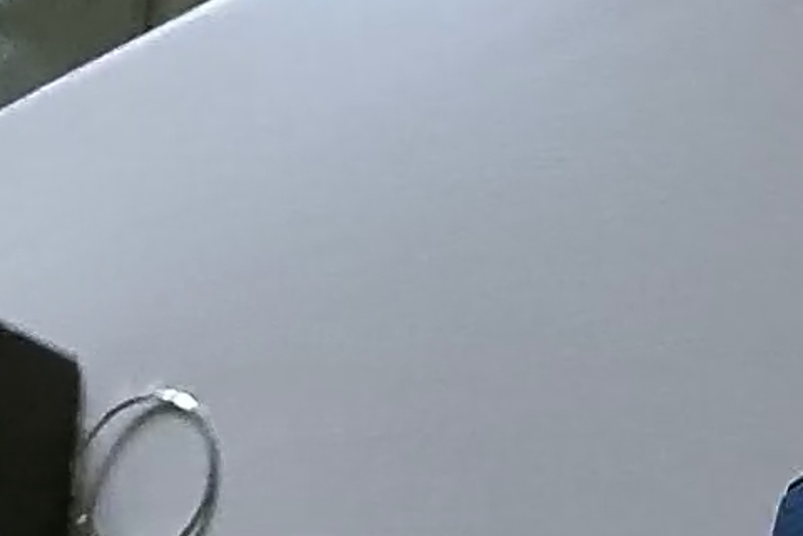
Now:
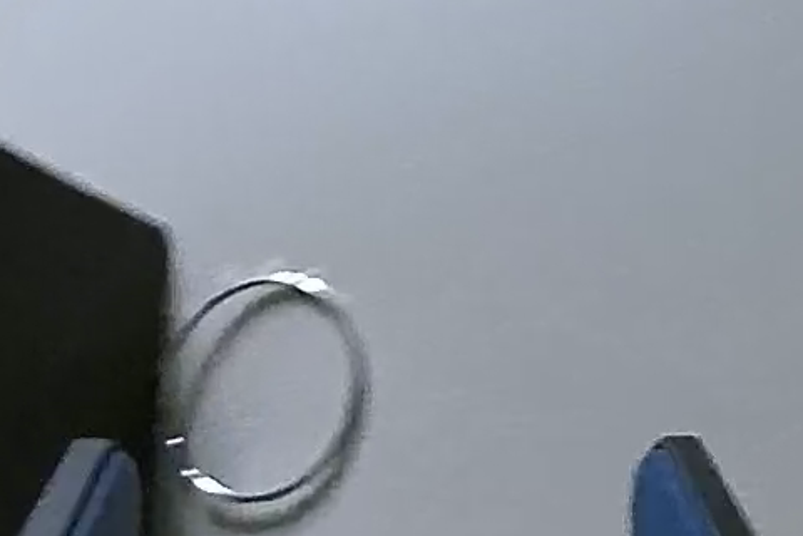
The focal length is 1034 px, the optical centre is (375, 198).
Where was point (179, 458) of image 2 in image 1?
[85, 531]
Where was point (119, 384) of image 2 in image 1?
[40, 475]
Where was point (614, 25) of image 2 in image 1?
[400, 197]
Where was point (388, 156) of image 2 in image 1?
[238, 301]
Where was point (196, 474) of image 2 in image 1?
out of view
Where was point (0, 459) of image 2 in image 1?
out of view
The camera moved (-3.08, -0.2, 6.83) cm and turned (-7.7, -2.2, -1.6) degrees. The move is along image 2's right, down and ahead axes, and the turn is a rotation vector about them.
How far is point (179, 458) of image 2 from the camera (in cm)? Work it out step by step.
Match in image 1: (85, 531)
Lens distortion: too large to triangulate
Depth by eye ≈ 22.4 cm
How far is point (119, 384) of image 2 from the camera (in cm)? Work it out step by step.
Match in image 1: (40, 475)
Lens distortion: too large to triangulate
Depth by eye ≈ 22.4 cm
